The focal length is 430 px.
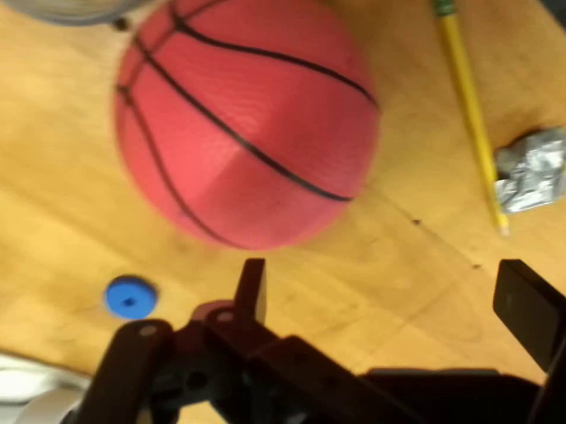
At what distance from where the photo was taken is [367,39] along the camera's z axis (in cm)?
24.3

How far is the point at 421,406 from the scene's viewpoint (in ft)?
0.278

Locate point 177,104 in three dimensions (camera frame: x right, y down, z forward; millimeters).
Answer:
(-41, -42, 169)

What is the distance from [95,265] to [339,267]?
0.179m

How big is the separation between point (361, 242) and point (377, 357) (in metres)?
0.127

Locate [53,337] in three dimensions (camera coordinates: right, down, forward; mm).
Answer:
(-185, 102, 357)

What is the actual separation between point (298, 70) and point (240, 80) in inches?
0.89

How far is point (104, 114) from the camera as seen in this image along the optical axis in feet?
0.857

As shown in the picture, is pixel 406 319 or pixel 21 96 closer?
pixel 21 96

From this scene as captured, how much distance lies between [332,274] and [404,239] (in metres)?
0.060

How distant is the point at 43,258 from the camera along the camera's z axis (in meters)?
0.315

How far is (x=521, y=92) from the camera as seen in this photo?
26.0 cm

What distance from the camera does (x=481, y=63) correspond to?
25.1 centimetres

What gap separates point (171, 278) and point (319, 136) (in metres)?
0.199

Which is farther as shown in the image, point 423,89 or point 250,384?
point 423,89

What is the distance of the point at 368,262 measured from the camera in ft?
1.070

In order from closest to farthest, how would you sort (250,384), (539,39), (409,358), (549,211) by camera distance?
(250,384), (539,39), (549,211), (409,358)

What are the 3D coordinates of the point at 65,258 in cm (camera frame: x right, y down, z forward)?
(-15.5, 3.4, 31.6)

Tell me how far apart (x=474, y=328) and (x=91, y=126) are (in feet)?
1.096

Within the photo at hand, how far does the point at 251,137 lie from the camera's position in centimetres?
16.9

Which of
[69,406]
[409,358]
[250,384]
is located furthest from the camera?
[409,358]

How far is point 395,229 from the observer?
0.311m

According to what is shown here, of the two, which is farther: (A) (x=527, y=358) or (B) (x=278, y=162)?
(A) (x=527, y=358)
